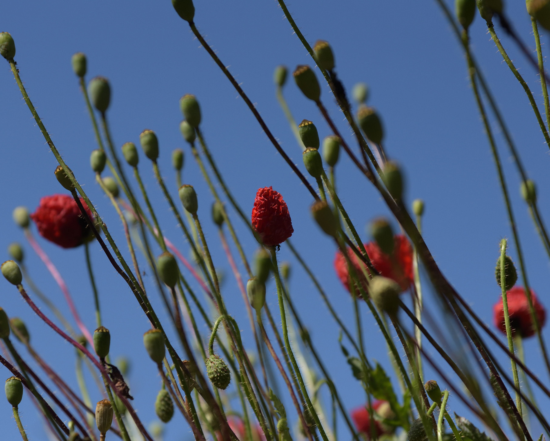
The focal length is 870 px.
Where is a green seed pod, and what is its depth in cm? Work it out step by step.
Pixel: (385, 295)
Edges: (375, 275), (395, 317)
Size in the image = √((395 - 375)² + (317 - 275)²) = 47 px
Actual size ≈ 1.5 cm
Depth = focal length × actual size / size in the image = 870 × 1.5 / 47 = 27.8 cm
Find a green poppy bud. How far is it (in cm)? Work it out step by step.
Pixel: (370, 123)
Edges: (361, 105), (379, 143)
Size in the image = √((379 - 361)² + (143 - 105)²) = 42 px
Actual size ≈ 1.5 cm
Depth = focal length × actual size / size in the image = 870 × 1.5 / 42 = 31.1 cm
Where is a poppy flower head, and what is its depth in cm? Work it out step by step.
Pixel: (61, 220)
Edges: (39, 204), (86, 239)
Size in the image = √((86 - 39)² + (239 - 204)²) = 59 px
Actual size ≈ 3.8 cm
Depth = focal length × actual size / size in the image = 870 × 3.8 / 59 = 56.0 cm
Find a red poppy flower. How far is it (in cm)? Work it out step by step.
Pixel: (380, 263)
Edges: (334, 266), (412, 260)
Size in the image = √((412 - 334)² + (266 - 260)²) = 78 px
Actual size ≈ 4.2 cm
Depth = focal length × actual size / size in the image = 870 × 4.2 / 78 = 46.8 cm
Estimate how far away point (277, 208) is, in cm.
40.3
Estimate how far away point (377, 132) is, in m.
0.312
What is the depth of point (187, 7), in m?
0.369
